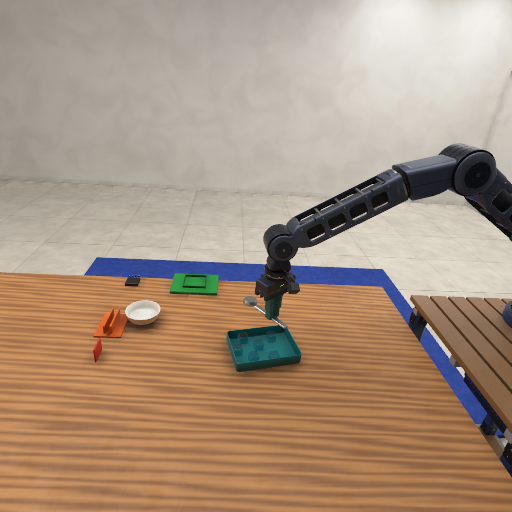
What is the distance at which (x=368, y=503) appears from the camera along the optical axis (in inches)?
29.93

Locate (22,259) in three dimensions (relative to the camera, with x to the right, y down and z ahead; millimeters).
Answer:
(-1925, 29, 3061)

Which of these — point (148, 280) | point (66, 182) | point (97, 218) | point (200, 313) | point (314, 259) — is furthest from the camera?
point (66, 182)

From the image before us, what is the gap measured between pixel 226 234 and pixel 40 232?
1777mm

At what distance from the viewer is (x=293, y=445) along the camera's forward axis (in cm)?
86.6

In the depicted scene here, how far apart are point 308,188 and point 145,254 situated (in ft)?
8.912

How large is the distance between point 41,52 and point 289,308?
183.71 inches

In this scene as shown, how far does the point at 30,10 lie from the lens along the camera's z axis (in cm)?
410.5

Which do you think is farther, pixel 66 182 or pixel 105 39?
pixel 66 182

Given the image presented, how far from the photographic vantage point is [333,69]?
4533 mm

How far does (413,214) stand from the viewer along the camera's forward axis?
488.9 centimetres

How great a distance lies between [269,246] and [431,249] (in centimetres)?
346.6

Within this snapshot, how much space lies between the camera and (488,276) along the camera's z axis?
3.427m

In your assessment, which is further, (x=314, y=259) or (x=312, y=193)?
(x=312, y=193)

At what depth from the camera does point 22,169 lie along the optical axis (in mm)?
4868

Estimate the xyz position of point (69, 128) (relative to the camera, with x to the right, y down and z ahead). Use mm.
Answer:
(-2348, -1605, 4674)

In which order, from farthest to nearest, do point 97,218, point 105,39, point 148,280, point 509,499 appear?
point 105,39
point 97,218
point 148,280
point 509,499

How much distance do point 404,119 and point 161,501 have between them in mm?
5150

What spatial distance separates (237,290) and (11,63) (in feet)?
15.239

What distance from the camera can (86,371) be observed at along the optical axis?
3.351ft

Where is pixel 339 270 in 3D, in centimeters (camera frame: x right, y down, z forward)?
(73.1, 12.7, 325.0)

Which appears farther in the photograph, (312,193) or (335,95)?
(312,193)

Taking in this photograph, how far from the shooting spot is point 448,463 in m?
0.855
